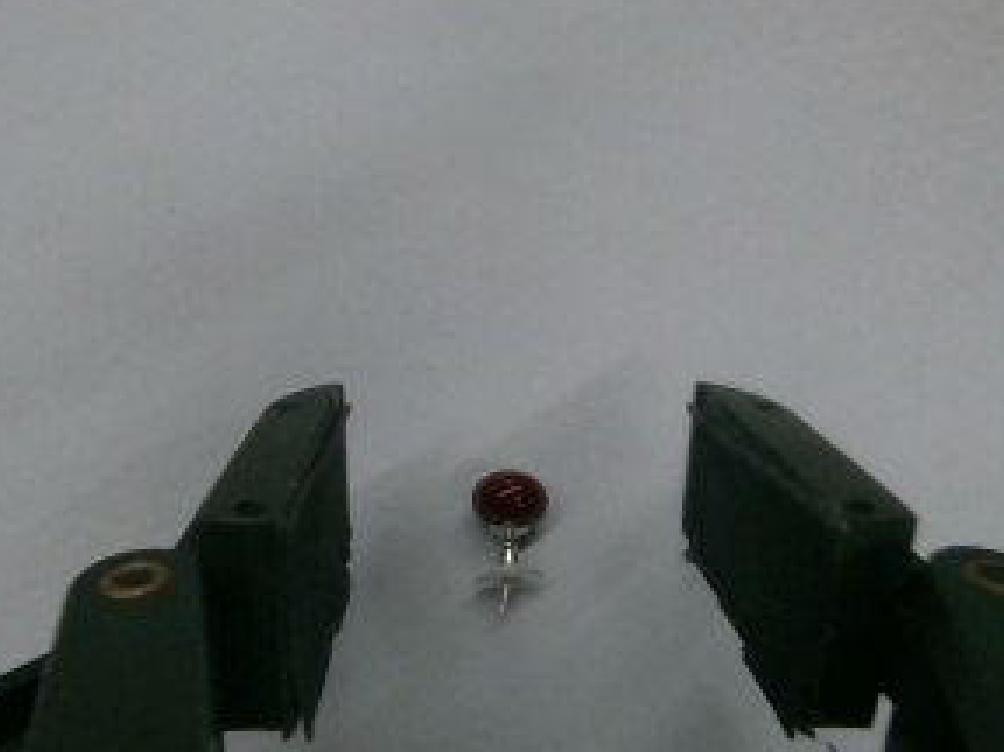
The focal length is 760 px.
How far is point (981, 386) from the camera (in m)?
0.13
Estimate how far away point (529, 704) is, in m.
0.11
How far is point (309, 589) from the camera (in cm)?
7.7
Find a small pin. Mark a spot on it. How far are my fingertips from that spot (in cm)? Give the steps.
Where the fingertips would meet: pixel (505, 449), depth ≈ 11.4 cm
Small pin: pixel (508, 494), depth ≈ 11.8 cm
Forward = object depth - fingertip depth = 11.8 - 11.4 = 0.4 cm
Right of the fingertips ≈ 0.1 cm
Down from the fingertips ≈ 0.7 cm
Total distance = √(forward² + right² + down²) = √(0.4² + 0.1² + 0.7²) = 0.8 cm
